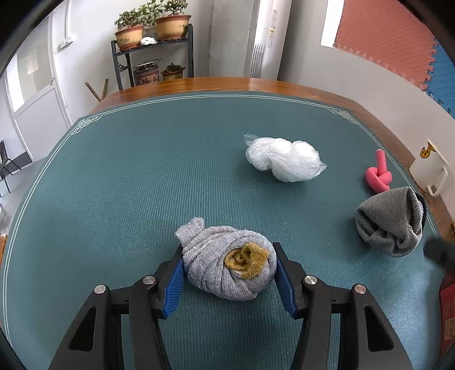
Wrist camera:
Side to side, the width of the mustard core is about 19 mm.
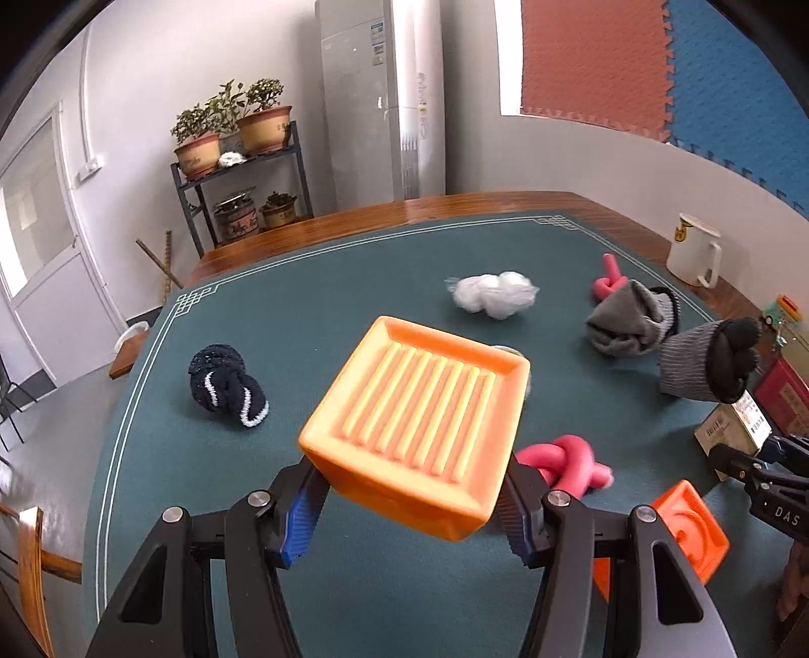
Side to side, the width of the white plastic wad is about 43 mm.
